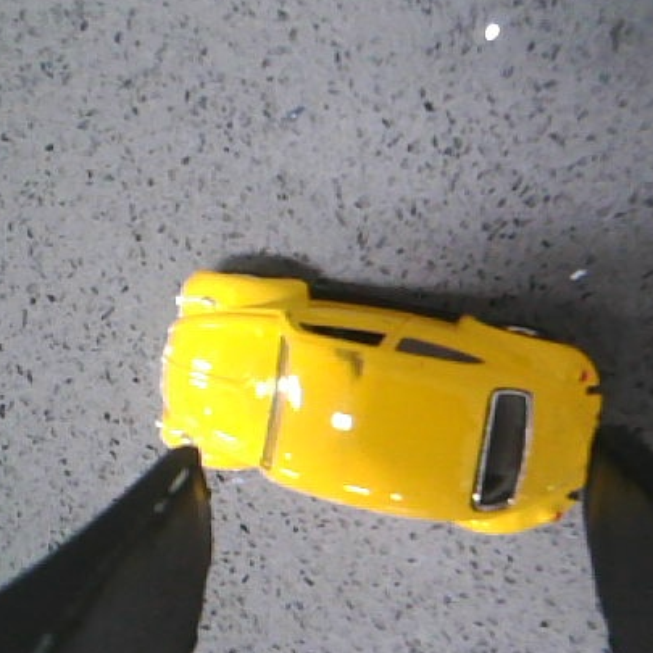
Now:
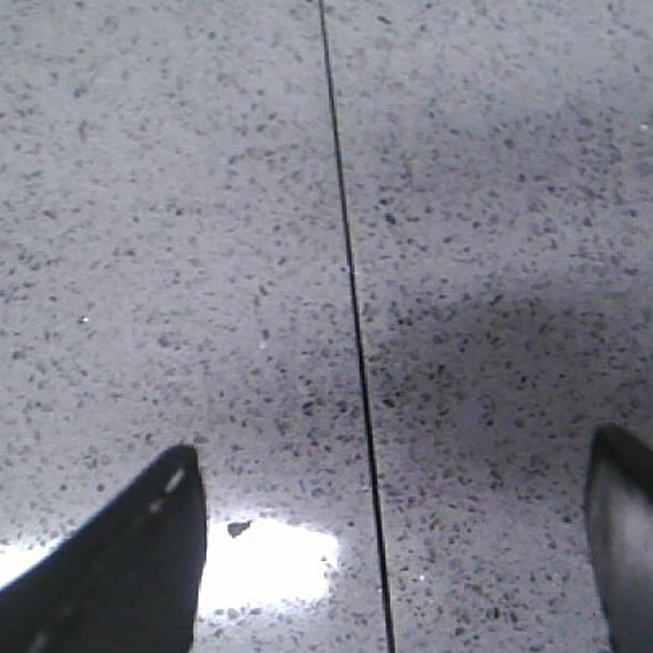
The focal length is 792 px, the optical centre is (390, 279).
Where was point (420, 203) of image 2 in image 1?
out of view
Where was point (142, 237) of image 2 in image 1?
out of view
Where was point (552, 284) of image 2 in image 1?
out of view
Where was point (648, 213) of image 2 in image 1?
out of view
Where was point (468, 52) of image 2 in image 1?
out of view
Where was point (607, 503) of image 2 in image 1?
on the gripper
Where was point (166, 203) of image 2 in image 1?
out of view
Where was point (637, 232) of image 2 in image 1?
out of view
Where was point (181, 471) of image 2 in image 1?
on the gripper
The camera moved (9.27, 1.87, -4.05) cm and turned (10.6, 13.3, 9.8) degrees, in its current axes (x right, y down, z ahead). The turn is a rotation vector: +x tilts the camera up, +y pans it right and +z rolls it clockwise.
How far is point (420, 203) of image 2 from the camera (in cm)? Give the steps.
Match in image 1: out of view, so can't triangulate
Depth by eye ≈ 24.1 cm
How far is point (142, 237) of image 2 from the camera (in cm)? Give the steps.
Match in image 1: out of view, so can't triangulate
Depth by eye ≈ 23.7 cm
